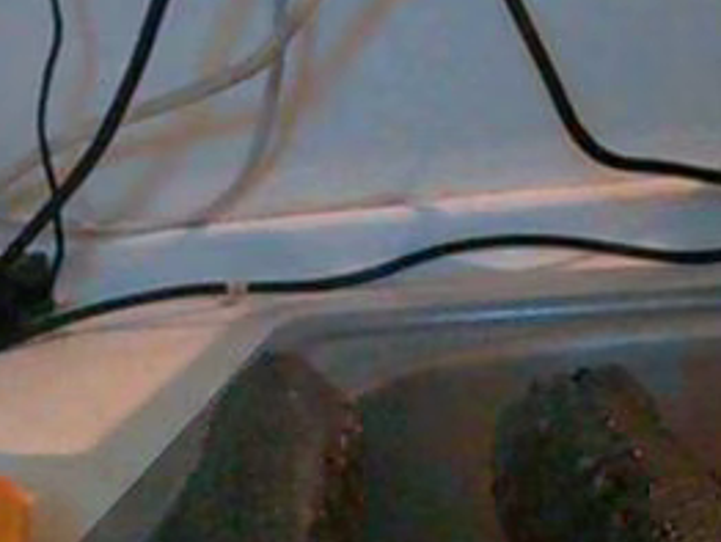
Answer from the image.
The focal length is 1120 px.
[request] Pixel 194,342 — depth, in cm? A rough figure will do. Say it as you would aloud.
[reply] fifty centimetres
[request] Pixel 571,469 — depth, in cm? A rough figure will do. Say it as you would aloud.
[reply] eight centimetres
[request] Pixel 207,268 — depth, in cm? A rough figure will do. Say it as you would aloud.
[reply] fifty-six centimetres
[request] Pixel 39,83 — depth, in cm? A rough figure will do. Say it as you would aloud.
[reply] fifty-five centimetres
[request] Pixel 441,427 — depth, in cm? A rough figure will do. Say it as you would aloud.
[reply] forty-three centimetres
